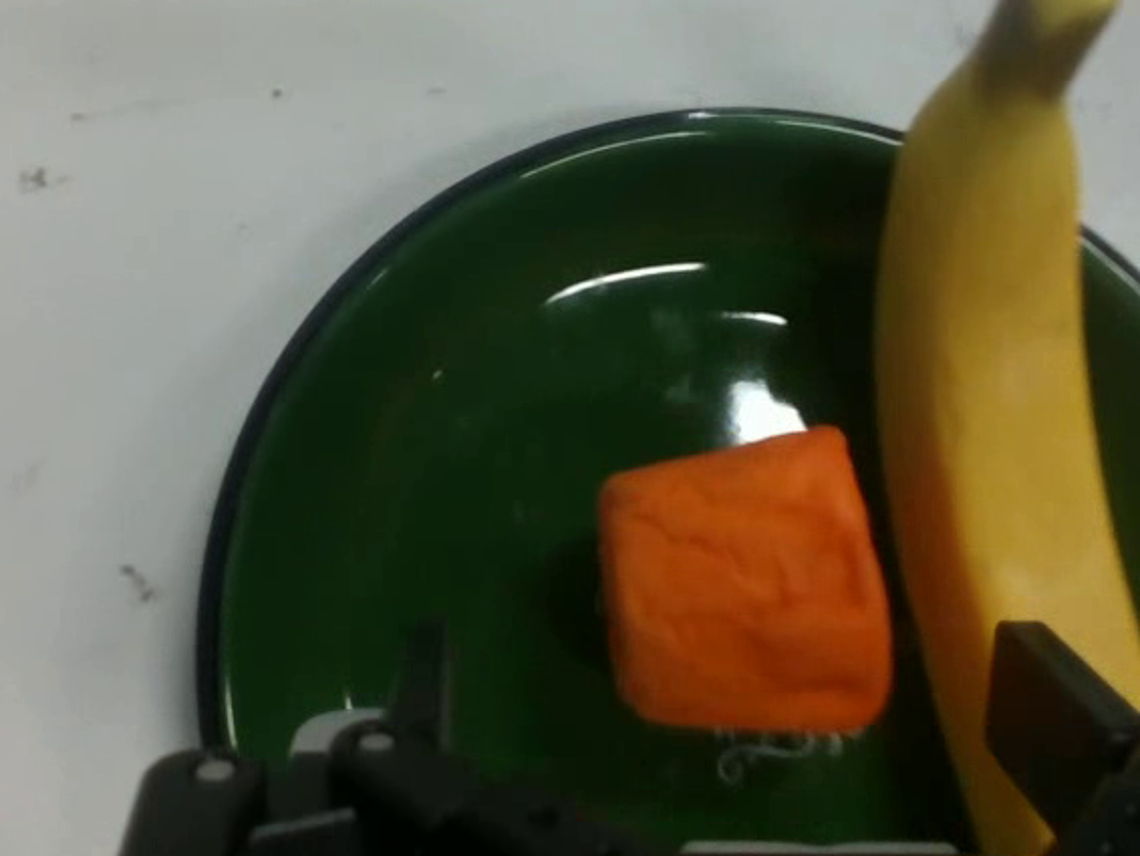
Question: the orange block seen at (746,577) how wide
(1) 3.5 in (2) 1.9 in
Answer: (2) 1.9 in

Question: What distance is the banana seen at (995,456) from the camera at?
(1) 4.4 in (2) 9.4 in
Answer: (2) 9.4 in

